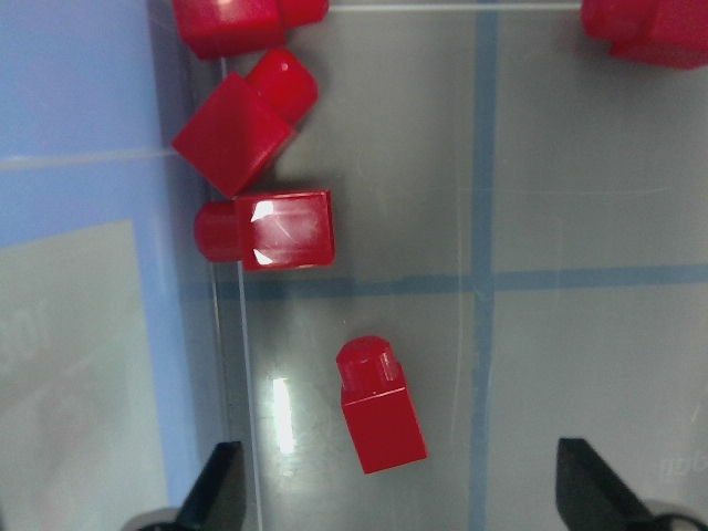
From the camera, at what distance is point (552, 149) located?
243 mm

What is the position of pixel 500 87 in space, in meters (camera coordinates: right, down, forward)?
(0.066, -0.082, 0.235)

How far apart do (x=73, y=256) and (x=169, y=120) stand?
0.284ft

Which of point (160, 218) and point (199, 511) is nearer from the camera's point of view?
point (199, 511)

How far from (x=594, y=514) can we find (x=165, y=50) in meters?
0.212

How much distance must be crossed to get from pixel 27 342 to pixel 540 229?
21.7cm

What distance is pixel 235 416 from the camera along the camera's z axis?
26.7 cm

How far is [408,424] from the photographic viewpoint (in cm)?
23.2

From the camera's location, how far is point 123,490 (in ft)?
0.541

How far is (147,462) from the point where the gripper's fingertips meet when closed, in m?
0.092

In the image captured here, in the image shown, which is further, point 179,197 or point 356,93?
point 356,93

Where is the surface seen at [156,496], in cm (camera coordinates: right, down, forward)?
(-7.5, 8.6, 19.2)

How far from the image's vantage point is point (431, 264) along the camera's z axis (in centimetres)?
25.4

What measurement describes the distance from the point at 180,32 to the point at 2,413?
0.471 ft

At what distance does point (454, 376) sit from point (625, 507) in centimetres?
15.8

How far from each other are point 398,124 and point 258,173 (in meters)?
0.071

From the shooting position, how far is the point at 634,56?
224mm

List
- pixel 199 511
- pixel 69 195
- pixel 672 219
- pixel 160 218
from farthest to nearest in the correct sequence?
pixel 672 219, pixel 160 218, pixel 69 195, pixel 199 511

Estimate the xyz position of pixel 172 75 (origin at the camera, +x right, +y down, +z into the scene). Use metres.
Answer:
(-0.075, -0.078, 0.208)

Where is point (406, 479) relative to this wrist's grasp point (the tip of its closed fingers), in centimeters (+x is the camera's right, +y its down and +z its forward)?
(1.5, 5.8, 11.9)

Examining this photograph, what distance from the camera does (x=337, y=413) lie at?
0.883ft

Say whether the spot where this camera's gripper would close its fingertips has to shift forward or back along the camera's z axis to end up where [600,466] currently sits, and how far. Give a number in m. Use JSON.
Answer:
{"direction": "back", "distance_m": 0.034}

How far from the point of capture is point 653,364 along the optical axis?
10.66 inches

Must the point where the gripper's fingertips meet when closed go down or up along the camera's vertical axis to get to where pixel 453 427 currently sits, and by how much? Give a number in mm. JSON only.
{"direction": "down", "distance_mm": 28}

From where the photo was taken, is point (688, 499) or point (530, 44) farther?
point (688, 499)

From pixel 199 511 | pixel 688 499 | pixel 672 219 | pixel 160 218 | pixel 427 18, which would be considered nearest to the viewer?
pixel 199 511

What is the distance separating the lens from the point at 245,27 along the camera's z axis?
193 millimetres
